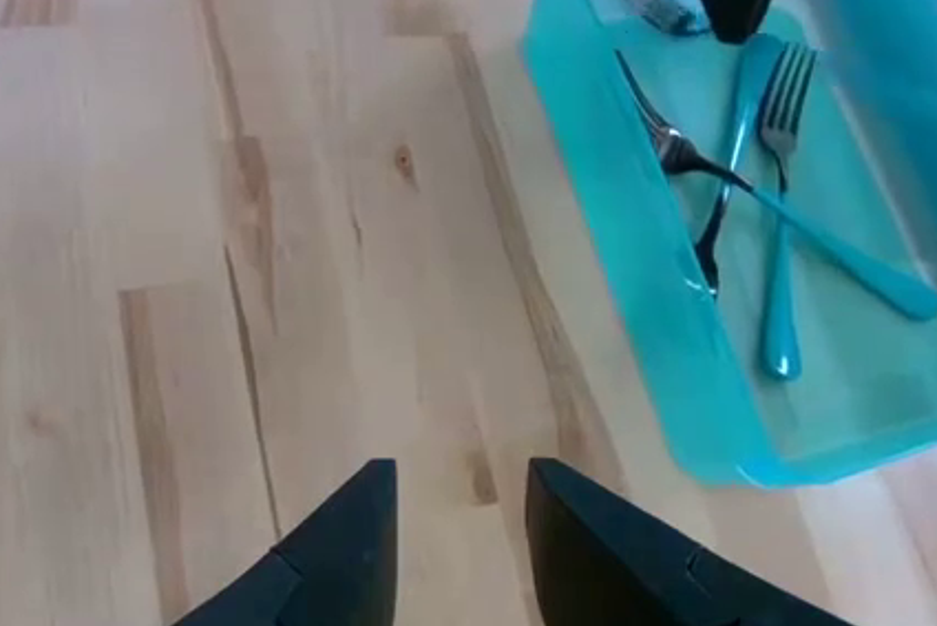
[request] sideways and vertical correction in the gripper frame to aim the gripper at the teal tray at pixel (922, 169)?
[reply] It's 247 millimetres to the right and 27 millimetres up in the gripper's frame.
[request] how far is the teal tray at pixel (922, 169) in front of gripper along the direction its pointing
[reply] 274 millimetres in the pointing direction.
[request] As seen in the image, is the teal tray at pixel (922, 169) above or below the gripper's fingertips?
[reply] In the image, the teal tray at pixel (922, 169) is above the gripper's fingertips.
